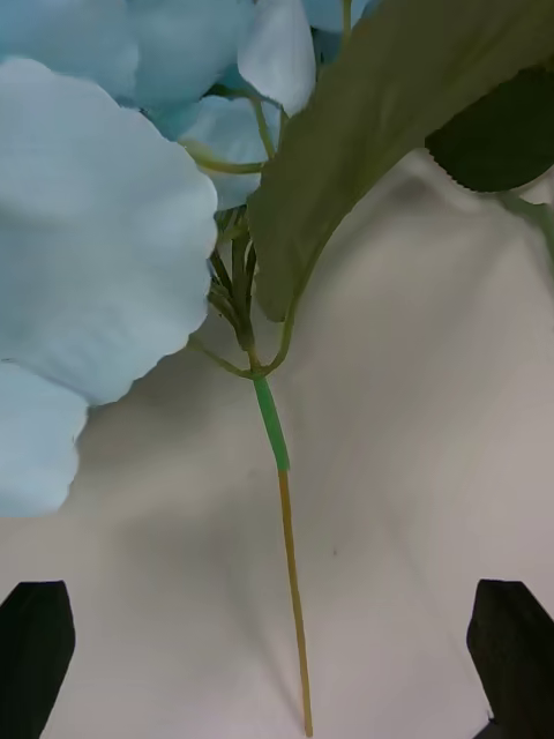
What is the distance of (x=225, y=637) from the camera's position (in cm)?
17.3

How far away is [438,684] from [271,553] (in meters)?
0.131

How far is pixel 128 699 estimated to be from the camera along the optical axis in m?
0.164

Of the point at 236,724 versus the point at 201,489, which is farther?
the point at 236,724

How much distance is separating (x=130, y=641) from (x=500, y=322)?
190 millimetres

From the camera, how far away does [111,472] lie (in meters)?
0.145

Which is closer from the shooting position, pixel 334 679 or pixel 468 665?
pixel 334 679

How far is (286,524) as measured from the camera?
0.173 metres

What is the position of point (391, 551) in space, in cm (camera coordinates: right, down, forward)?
(5.1, 7.9, 19.5)

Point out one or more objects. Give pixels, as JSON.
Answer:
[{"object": "large leaf", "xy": [380, 127]}]

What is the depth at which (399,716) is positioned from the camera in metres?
0.219

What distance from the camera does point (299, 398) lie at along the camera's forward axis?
164 millimetres

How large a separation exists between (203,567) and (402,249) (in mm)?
137

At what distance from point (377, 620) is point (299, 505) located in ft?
0.249

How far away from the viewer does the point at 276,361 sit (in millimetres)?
156

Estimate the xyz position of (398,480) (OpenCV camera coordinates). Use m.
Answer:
(0.052, 0.046, 0.188)

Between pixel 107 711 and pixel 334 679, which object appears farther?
pixel 334 679

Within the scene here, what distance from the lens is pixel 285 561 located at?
0.578 feet
